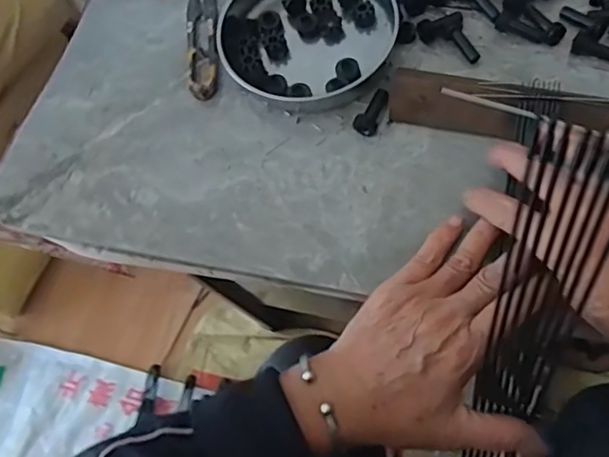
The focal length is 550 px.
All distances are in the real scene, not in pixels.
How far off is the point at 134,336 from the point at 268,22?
0.950m

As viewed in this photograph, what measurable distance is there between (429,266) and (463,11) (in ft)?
0.755

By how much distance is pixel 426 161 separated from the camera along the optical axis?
394mm

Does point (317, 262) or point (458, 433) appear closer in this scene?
point (458, 433)

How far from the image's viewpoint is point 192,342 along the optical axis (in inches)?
48.58

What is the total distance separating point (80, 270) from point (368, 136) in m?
1.037

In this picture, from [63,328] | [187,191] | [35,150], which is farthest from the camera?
[63,328]

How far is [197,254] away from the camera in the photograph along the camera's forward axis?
1.346 ft

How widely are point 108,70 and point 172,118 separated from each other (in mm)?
83

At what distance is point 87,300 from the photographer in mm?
1275

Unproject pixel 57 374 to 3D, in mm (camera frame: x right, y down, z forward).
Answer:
(-502, 298, 1277)

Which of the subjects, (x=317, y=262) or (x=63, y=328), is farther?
(x=63, y=328)

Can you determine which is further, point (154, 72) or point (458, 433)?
point (154, 72)

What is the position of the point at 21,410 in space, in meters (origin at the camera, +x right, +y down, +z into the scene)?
(-0.576, 0.373, 1.297)

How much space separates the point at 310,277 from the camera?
38.5cm

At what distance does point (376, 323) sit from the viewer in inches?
13.40

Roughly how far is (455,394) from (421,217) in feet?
0.405

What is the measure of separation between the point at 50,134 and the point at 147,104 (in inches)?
3.02

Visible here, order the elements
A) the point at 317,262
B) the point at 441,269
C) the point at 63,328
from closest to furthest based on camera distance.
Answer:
1. the point at 441,269
2. the point at 317,262
3. the point at 63,328

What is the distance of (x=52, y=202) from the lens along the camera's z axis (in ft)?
1.464

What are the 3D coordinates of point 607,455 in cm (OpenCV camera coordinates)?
(28.4, 21.2, 49.4)

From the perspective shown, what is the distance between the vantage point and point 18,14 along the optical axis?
115.6cm

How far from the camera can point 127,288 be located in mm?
1259
